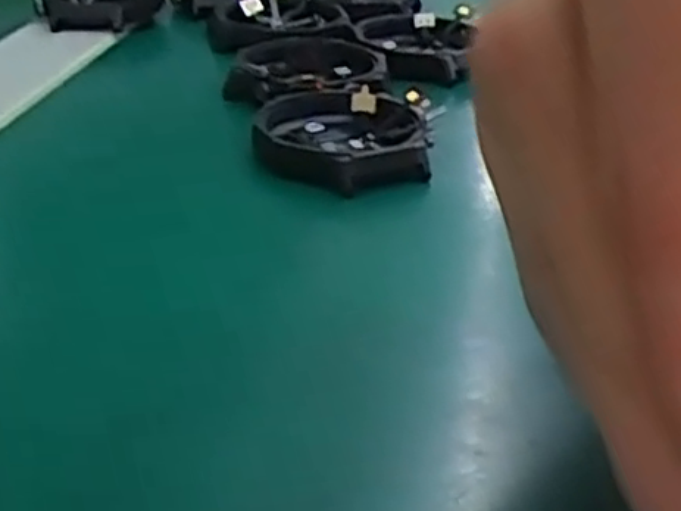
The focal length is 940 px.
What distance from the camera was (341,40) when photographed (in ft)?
1.126

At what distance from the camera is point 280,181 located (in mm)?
260

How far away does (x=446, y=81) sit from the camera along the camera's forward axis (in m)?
0.333

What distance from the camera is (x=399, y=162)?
0.841 ft

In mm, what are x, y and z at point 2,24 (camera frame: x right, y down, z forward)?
(-179, -122, 496)

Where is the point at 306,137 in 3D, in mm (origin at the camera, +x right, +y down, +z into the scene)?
(-10, -36, 285)

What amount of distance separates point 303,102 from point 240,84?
0.028 meters

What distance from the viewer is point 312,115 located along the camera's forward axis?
0.290 m

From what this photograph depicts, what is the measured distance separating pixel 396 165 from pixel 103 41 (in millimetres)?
167

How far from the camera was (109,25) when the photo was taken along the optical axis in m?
0.368

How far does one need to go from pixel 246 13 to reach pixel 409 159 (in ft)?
0.507

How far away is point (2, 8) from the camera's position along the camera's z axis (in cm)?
48.7

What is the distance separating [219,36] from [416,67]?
79 mm

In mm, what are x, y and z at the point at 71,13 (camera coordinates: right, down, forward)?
(-104, -94, 365)

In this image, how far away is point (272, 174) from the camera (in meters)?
0.261

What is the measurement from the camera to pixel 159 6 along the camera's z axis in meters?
0.393
